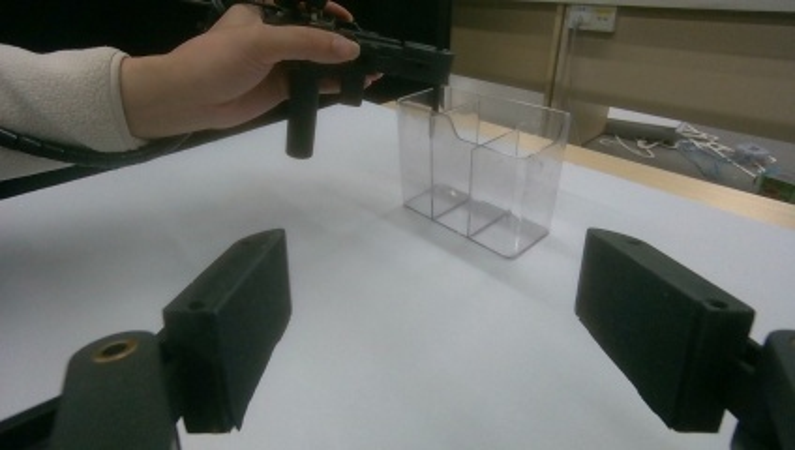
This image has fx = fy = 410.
* **the organizer @ (486, 207) depth (cm):** 30.8
* **the organizer @ (486, 207) width across (cm):** 13.3
